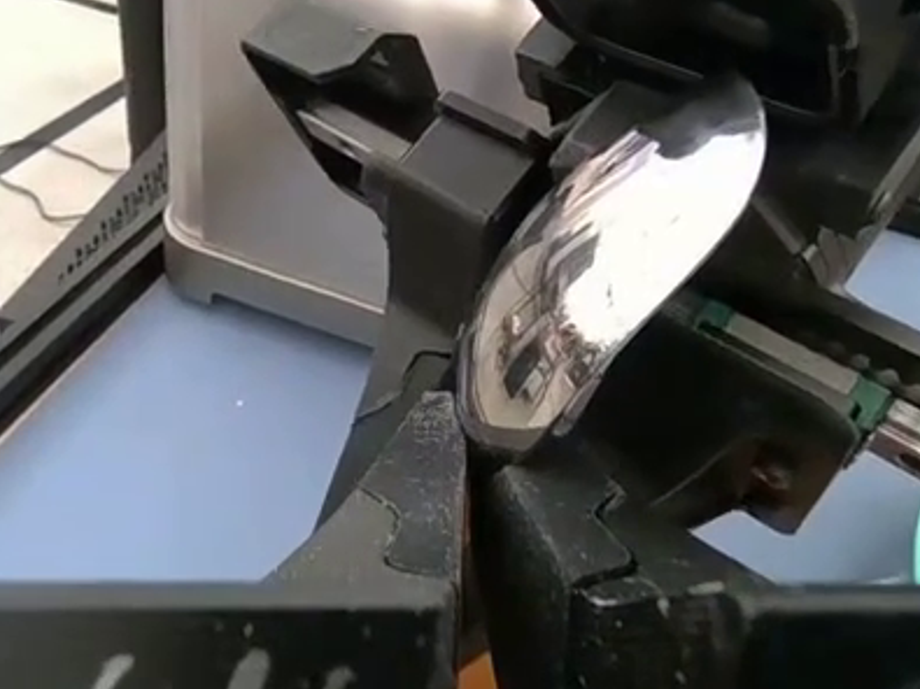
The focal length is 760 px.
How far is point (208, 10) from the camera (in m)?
0.256
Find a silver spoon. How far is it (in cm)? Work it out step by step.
Pixel: (606, 261)
Edge pixels: (466, 415), (745, 87)
Size in pixels = √((745 - 466)² + (415 - 87)²) = 431 px
True size ≈ 5.4 cm
Distance from the camera = focal length · true size / size in pixels = 760 · 5.4 / 431 = 9.5 cm
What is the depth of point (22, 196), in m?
1.765
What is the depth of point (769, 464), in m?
0.130
